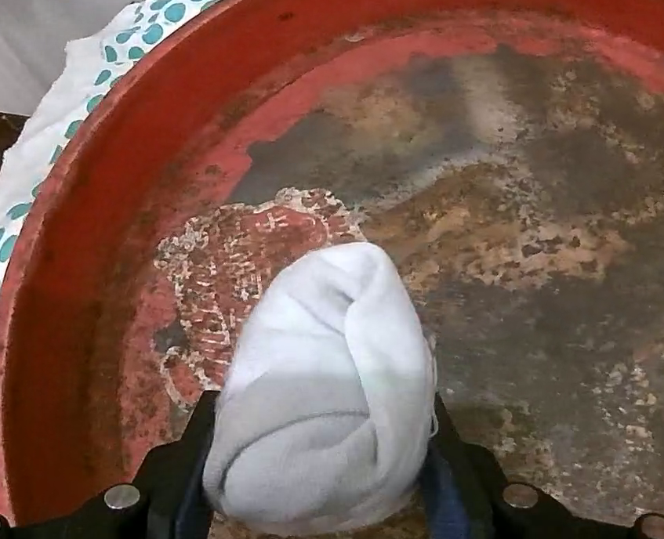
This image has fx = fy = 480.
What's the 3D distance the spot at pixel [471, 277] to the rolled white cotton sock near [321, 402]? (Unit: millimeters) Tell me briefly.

About 77 millimeters, straight-line.

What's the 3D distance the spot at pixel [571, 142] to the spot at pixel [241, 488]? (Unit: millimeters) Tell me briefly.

About 156 millimeters, straight-line.

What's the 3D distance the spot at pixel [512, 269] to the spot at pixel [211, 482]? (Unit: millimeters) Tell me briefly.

About 106 millimeters, straight-line.

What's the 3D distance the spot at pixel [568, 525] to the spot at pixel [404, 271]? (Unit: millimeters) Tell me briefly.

About 93 millimeters, straight-line.

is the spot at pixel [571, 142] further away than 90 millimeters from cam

Yes.

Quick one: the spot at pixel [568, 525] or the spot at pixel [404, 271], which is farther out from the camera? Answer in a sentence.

The spot at pixel [404, 271] is farther.

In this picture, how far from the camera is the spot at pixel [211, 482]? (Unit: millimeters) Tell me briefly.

82 millimeters, roughly.

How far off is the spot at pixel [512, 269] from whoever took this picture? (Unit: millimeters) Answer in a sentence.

The camera is 142 millimeters from the spot at pixel [512, 269].

